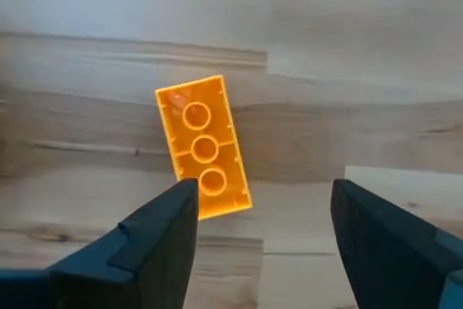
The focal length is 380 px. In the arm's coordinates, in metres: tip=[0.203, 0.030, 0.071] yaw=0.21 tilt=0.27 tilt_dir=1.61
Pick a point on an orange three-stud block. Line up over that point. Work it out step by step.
Orange three-stud block: at (203, 147)
Going straight down, the gripper lands at: (248, 155)
Gap right in the image ≈ -0.023 m
Gap up in the image ≈ 0.008 m
Image right, in the arm's axes = (cos(yaw), sin(yaw)) = (cos(0.21), sin(0.21)) = (0.978, 0.208)
Image up, in the arm's axes = (-sin(yaw), cos(yaw)) = (-0.208, 0.978)
Move = gap right × image right + gap up × image up = -0.023 × (0.978, 0.208) + 0.008 × (-0.208, 0.978) = (-0.024, 0.003) m
Goal = tip + move = (0.203, 0.030) + (-0.024, 0.003) = (0.179, 0.033) m
Distance to move = √((-0.024)² + 0.003²) = 0.024 m
Lined up before moving (within 0.02 m)? 0.024 ≥ 0.02, so no
